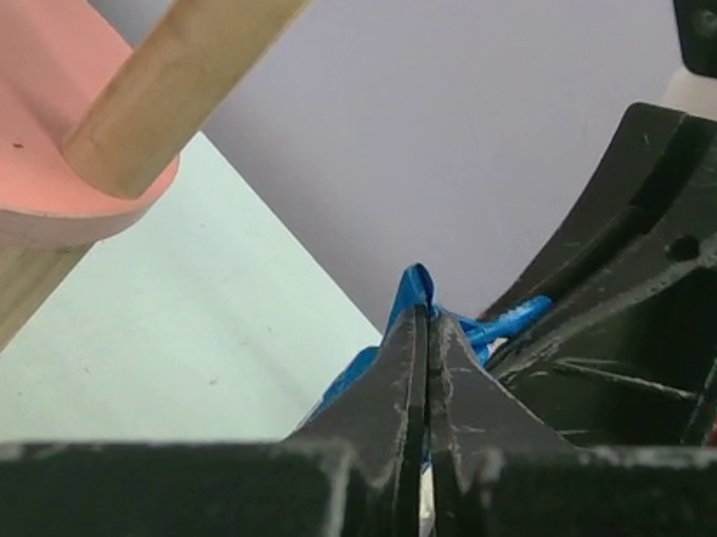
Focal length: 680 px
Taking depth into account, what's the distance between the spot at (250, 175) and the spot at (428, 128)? 0.23 m.
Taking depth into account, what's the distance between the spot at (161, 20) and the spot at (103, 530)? 0.20 m.
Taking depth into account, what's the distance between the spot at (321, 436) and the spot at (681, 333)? 0.15 m.
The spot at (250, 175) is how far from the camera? 0.84 m.
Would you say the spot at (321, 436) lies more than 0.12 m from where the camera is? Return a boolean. False
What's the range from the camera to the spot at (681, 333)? 0.19 m.
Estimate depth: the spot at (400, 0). 0.75 m.
